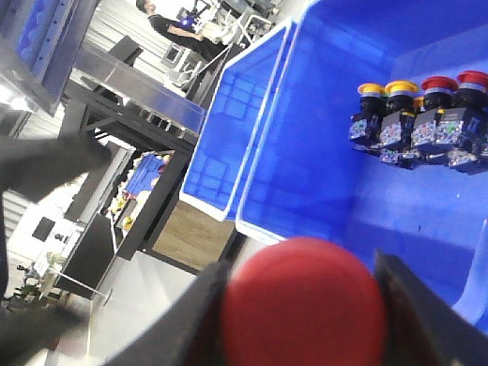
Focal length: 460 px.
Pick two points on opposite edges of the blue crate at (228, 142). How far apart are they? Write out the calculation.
Actual size ≈ 32.2 cm
Edge pixels: (205, 211), (261, 40)
Apparent size = sqrt((261 - 205)^2 + (211 - 40)^2) = 180 px
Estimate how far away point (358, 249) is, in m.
0.620
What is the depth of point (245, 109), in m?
1.089
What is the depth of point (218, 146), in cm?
106.9
